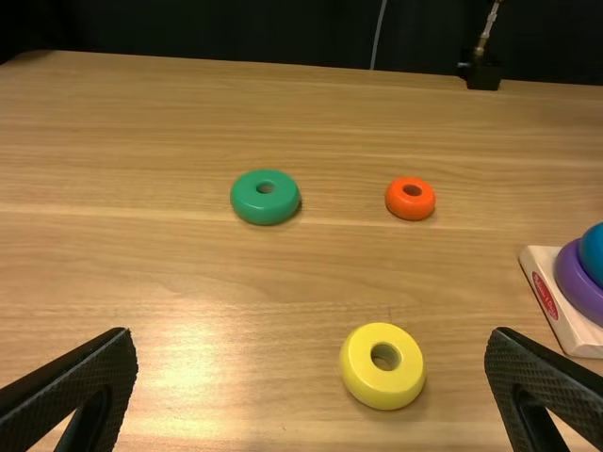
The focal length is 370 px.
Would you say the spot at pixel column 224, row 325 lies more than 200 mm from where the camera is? yes
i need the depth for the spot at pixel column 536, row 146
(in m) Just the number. 0.431
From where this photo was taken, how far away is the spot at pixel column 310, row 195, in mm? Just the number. 338
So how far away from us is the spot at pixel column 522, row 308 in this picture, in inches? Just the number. 10.2
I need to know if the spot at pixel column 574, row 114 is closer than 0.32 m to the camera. no
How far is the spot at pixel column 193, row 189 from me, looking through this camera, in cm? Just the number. 33.4
